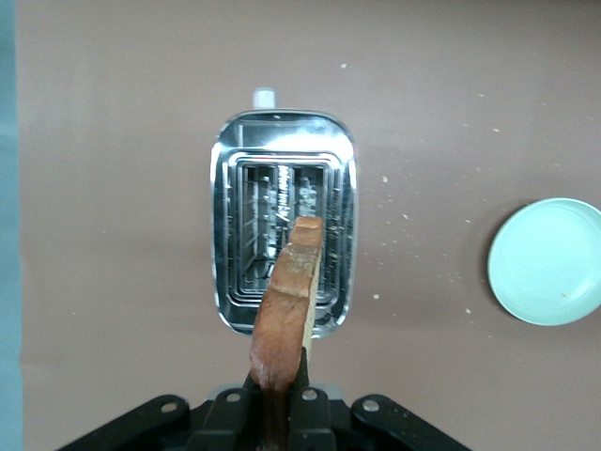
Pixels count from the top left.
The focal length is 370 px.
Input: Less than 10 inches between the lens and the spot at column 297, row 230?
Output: Yes.
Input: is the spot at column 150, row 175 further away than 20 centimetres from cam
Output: Yes.
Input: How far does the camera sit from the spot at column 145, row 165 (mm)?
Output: 556 millimetres.
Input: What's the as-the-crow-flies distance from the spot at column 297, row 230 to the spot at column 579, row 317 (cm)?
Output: 59.8 centimetres.
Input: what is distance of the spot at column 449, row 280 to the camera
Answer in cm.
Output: 57.5 centimetres.
